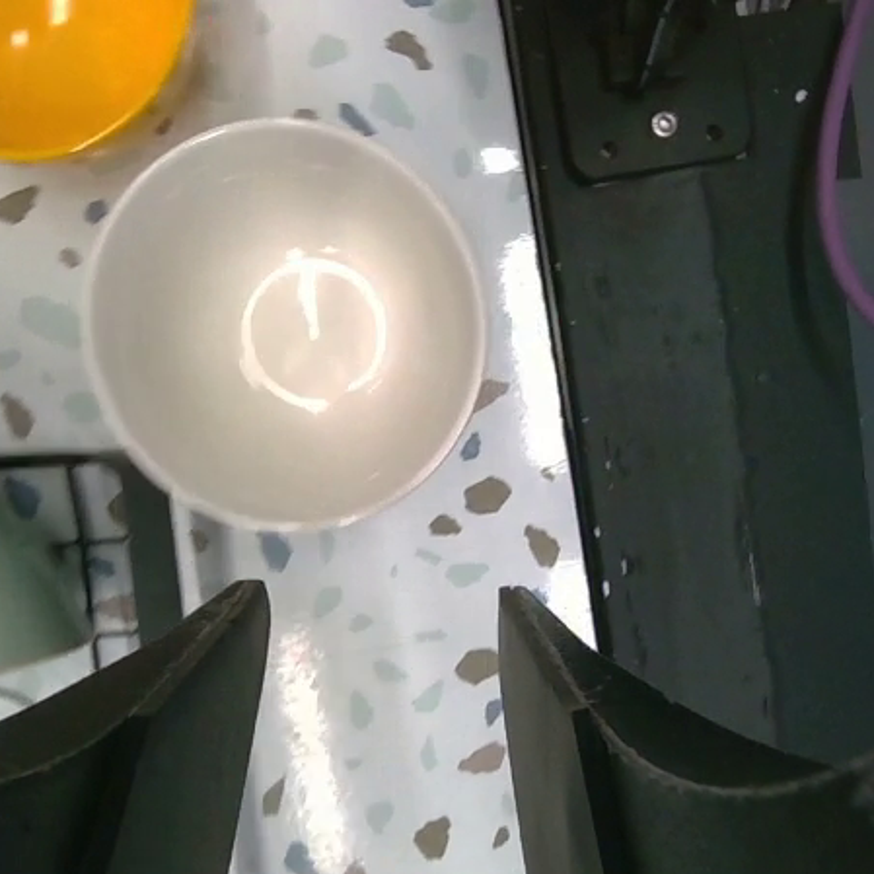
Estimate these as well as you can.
Question: Which way should a virtual pan shift the view, right or left, so that the plain white bowl at (287, 316) drifts toward the centre?
Answer: Left.

Question: Which way should the gripper drift, left or right, to steer clear of the yellow bowl at (10, 78)?
Answer: Right.

